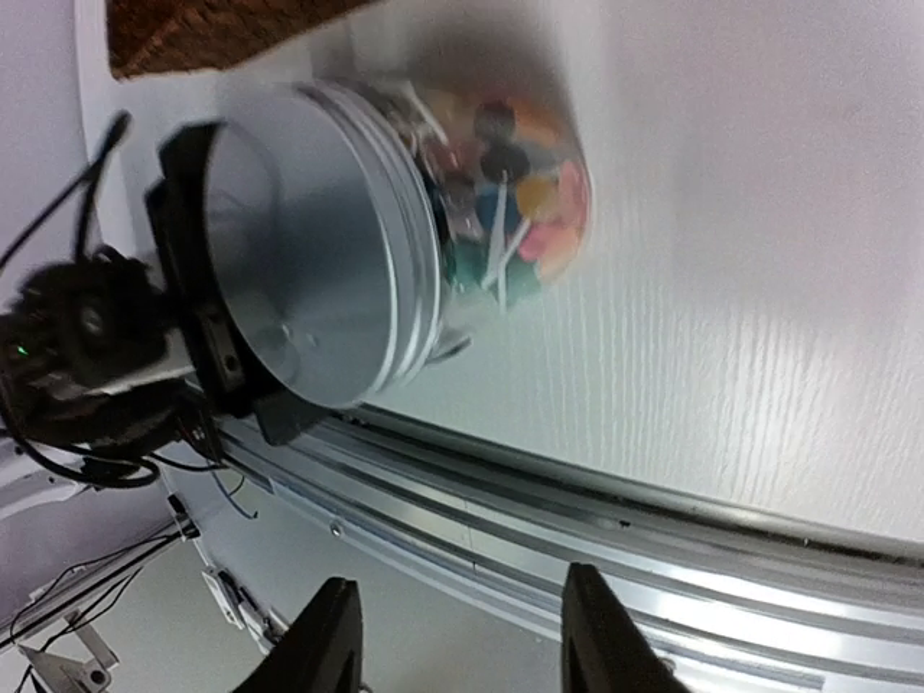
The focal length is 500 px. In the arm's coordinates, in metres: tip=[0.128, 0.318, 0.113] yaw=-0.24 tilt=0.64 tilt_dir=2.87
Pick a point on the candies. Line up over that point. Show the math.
Candies: at (537, 195)
Spot straight below the gripper: (635, 372)
Error right in the picture ~ -0.032 m
Error up in the picture ~ 0.066 m
Picture right, in the arm's axes = (cos(yaw), sin(yaw)) = (cos(-0.24), sin(-0.24)) = (0.971, -0.238)
Picture up, in the arm's axes = (-sin(yaw), cos(yaw)) = (0.238, 0.971)
Move = error right * picture right + error up * picture up = -0.032 * (0.971, -0.238) + 0.066 * (0.238, 0.971) = (-0.015, 0.072) m
Target = tip + move = (0.128, 0.318) + (-0.015, 0.072) = (0.113, 0.390) m
Distance to move = sqrt((-0.015)**2 + 0.072**2) = 0.074 m
Lined up to begin with (within 0.02 m)? 0.074 >= 0.02, so no
